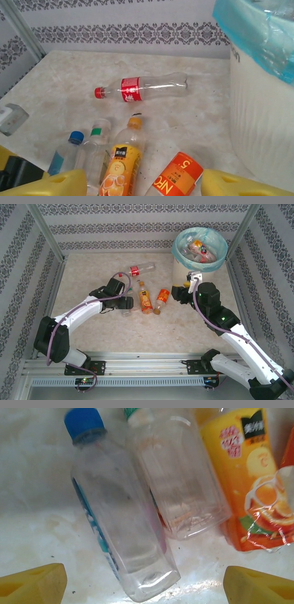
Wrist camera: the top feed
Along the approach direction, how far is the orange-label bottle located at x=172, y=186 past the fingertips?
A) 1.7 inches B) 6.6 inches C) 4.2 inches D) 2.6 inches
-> B
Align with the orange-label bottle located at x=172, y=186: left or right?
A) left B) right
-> B
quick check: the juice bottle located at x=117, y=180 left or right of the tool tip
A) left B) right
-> A
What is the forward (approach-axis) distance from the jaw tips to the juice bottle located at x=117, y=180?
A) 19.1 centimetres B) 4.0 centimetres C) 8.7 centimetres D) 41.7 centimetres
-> A
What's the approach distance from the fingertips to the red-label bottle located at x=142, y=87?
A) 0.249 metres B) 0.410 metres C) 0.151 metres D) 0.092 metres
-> B
